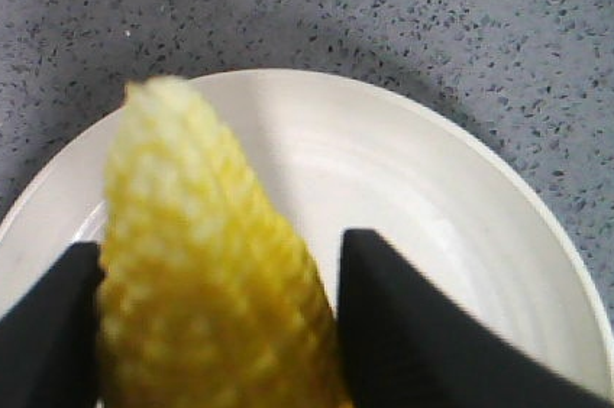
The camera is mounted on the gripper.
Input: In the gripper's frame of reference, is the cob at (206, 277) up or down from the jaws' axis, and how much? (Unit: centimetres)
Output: up 1.5cm
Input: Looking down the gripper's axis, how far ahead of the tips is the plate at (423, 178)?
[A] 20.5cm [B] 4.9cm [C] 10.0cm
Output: [C]
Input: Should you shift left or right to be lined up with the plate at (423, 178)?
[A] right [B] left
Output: [A]
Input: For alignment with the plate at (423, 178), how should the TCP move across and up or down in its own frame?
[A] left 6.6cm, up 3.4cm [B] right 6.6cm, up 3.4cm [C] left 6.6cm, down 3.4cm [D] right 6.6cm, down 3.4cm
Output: [D]
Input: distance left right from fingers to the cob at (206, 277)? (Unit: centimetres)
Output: left 0.2cm
